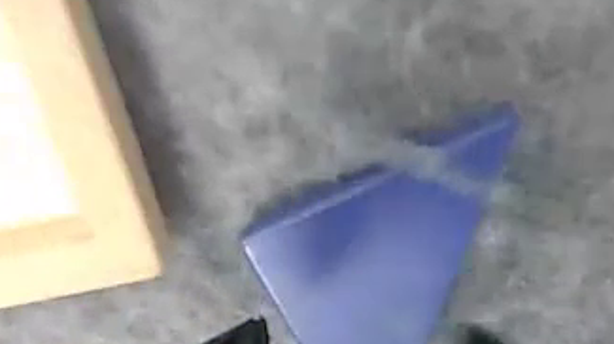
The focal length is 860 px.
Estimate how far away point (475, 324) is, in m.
0.144
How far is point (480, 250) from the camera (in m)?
0.138
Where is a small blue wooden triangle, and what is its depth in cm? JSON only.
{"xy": [369, 259], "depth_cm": 13.2}
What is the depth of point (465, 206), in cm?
13.1
